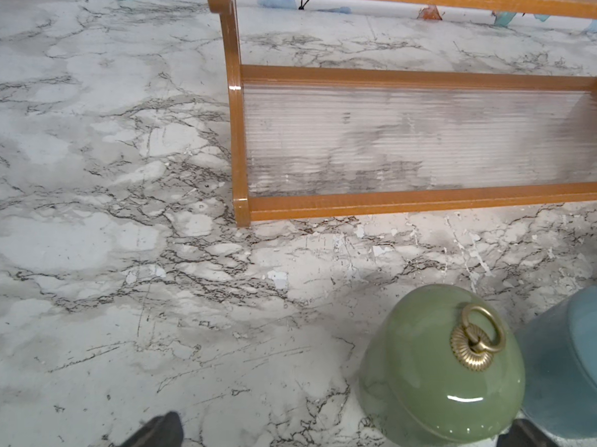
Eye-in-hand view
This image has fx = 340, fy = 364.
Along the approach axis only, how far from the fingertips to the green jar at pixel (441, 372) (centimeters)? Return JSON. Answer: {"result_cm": 5.3}
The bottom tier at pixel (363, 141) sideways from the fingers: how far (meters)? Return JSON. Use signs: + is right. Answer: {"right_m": 0.029}
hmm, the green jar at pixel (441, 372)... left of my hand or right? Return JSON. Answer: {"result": "right"}
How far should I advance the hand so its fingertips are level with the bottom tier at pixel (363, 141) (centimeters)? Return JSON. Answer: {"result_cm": 29.5}
